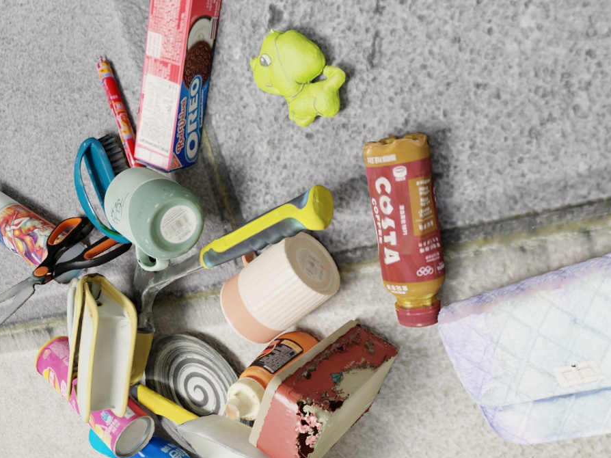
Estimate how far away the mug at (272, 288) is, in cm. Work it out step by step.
Opposite edges: (229, 324), (327, 250)
True size ≈ 13.3 cm
Apparent size = √((327 - 229)² + (324 - 250)²) = 123 px
Focal length ≈ 630 px
Distance from the camera = focal length · true size / apparent size = 630 · 13.3 / 123 = 68.1 cm
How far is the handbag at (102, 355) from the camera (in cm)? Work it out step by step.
Opposite edges: (87, 274), (87, 421)
True size ≈ 19.1 cm
Apparent size = 421 - 274 = 147 px
Distance from the camera = focal length · true size / apparent size = 630 · 19.1 / 147 = 81.9 cm
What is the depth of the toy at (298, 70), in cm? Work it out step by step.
Opposite edges: (263, 40), (338, 112)
True size ≈ 10.2 cm
Apparent size = √((338 - 263)² + (112 - 40)²) = 104 px
Distance from the camera = focal length · true size / apparent size = 630 · 10.2 / 104 = 61.8 cm
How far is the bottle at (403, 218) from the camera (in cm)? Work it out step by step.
Opposite edges: (393, 137), (423, 327)
True size ≈ 17.7 cm
Apparent size = √((423 - 393)² + (327 - 137)²) = 192 px
Distance from the camera = focal length · true size / apparent size = 630 · 17.7 / 192 = 58.1 cm
